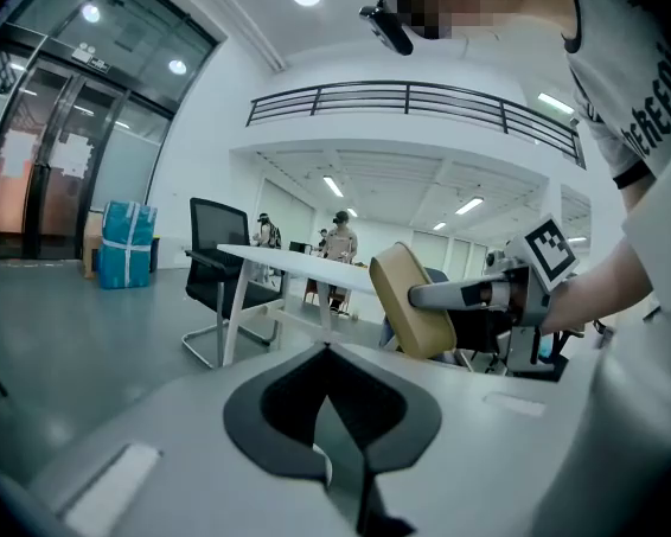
**Can you tell me which is farther away, point (314,208) or the container near (420,330)?**
point (314,208)

**Judge whether point (383,224) lies more than 10 feet away from the camera. Write 1 for yes and 0 for no.**
1

**Find the distance between point (212,235) and the camera. Answer in feet. Spell it out.**
three feet

**What's the distance to point (449,249) from the camera position? Answer in feet. Spell it out.**
nineteen feet

**Can you see whether point (446,301) or point (323,276) is farther from the camera?**
point (323,276)

